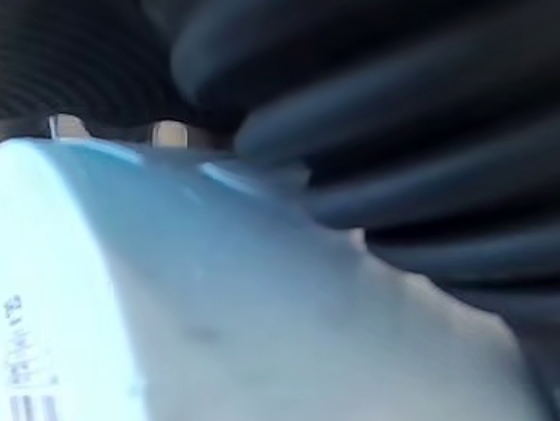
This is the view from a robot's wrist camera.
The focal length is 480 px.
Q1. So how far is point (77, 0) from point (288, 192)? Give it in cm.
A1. Roughly 3.6 cm

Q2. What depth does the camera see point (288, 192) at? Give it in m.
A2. Roughly 0.068 m

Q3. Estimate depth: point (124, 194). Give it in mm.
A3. Roughly 60 mm

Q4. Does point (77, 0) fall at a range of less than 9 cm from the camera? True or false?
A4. True

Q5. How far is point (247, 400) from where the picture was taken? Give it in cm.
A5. Roughly 5.4 cm

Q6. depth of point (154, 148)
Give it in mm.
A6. Roughly 71 mm

